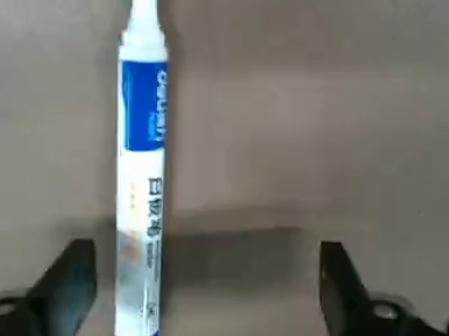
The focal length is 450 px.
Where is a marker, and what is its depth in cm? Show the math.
Location: (142, 172)
Edge pixels: (117, 160), (165, 160)
Span in pixels = 165 - 117 = 48 px
True span ~ 1.5 cm
Distance = focal length * true span / span in pixels = 450 * 1.5 / 48 = 14.1 cm
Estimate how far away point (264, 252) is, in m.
0.165
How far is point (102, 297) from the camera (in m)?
0.167
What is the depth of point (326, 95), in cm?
15.3
